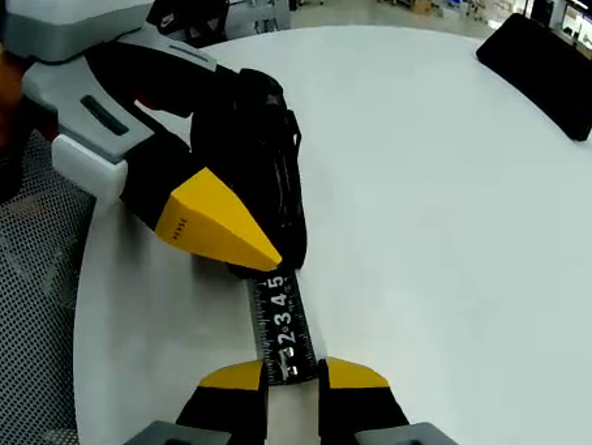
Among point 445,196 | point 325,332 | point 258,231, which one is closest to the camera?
point 258,231

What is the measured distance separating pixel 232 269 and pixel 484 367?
0.154 meters

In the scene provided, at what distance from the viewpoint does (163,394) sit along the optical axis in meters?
0.116

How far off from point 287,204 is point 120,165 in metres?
0.078

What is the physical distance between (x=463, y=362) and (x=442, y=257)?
0.063m

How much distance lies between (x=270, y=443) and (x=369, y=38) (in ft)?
1.575

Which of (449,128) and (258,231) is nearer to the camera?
(258,231)

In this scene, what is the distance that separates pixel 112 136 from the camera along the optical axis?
8.4 centimetres

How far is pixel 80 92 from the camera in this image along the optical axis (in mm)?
79

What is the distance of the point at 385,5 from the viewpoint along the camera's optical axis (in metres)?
2.689

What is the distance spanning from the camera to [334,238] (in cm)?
16.1

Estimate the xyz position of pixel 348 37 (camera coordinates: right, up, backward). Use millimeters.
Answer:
(83, 292, -360)

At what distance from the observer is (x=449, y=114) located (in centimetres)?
22.0

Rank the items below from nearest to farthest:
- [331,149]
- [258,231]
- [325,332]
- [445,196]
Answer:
[258,231] → [325,332] → [445,196] → [331,149]

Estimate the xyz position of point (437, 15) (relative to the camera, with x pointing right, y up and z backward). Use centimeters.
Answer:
(190.9, 279.3, -257.1)

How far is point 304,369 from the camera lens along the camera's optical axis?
4.18 inches

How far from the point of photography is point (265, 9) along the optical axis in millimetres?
793

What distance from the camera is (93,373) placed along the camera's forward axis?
0.389 ft

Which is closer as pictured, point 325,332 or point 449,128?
point 325,332

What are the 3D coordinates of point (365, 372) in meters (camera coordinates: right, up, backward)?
(0.025, -0.055, -0.088)

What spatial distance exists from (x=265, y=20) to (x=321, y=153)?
0.972 m

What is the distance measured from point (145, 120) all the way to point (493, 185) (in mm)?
230

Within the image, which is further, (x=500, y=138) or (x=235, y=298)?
(x=500, y=138)
